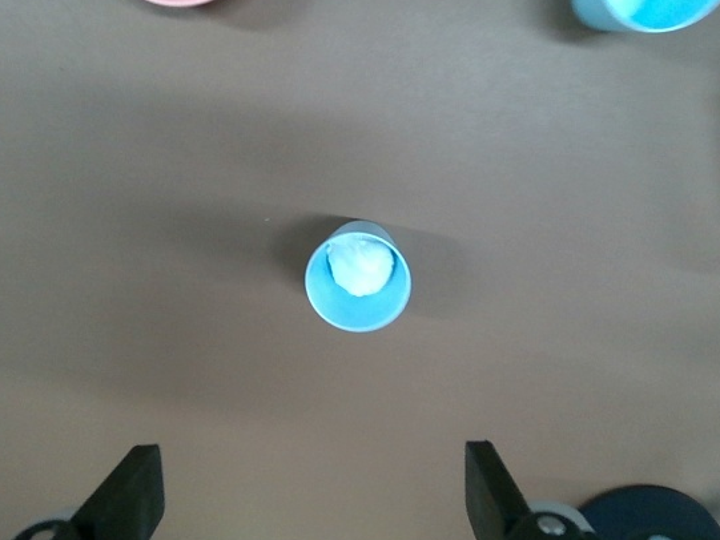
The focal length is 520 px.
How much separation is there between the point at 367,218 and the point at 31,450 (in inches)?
17.31

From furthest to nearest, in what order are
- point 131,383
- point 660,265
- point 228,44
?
point 131,383
point 660,265
point 228,44

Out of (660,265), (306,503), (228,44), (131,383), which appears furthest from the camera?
(306,503)

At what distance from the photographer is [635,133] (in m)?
0.409

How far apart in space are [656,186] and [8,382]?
634 mm

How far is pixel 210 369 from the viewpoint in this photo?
1.629 ft

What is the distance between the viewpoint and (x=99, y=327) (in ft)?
1.601

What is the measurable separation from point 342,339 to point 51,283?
279mm

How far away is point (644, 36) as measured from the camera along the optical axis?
1.269ft

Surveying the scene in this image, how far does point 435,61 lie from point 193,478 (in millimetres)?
471

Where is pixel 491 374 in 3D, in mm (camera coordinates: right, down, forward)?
(123, 97, 485)

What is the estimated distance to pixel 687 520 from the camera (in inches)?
18.92

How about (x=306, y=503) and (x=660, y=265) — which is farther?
(x=306, y=503)

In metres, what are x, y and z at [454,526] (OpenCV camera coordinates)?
(0.100, 0.271, 0.548)

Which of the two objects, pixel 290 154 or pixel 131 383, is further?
pixel 131 383

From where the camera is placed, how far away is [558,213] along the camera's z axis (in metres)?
0.432

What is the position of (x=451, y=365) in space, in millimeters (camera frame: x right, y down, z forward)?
(85, 89, 484)

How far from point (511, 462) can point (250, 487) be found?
27.0cm

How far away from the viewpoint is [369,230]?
0.395 meters

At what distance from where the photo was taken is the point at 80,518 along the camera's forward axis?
114mm

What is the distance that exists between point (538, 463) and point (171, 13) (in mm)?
524

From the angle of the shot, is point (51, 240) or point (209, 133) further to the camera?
point (51, 240)

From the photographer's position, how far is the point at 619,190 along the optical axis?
0.424 metres
